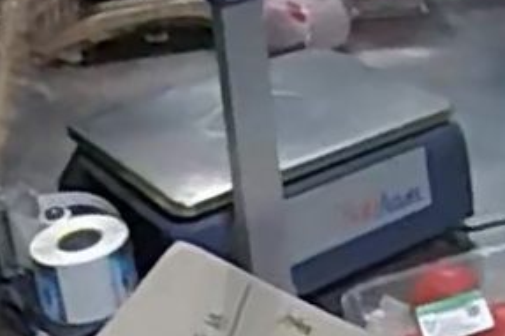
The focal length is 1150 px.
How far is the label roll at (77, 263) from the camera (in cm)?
107.4
